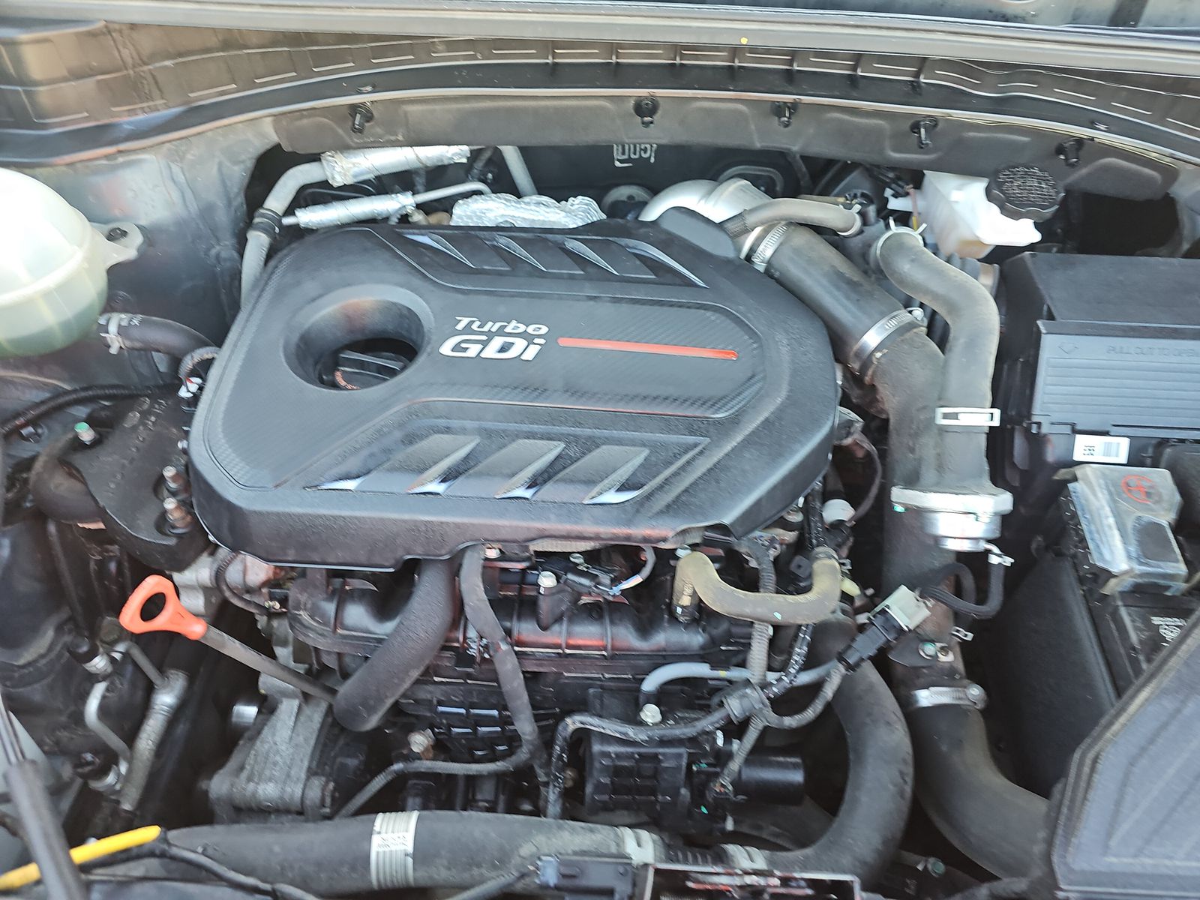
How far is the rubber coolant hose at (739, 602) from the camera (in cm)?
62.8
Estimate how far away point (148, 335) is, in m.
0.682
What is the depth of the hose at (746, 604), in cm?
62.8
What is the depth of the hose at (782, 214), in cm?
74.1
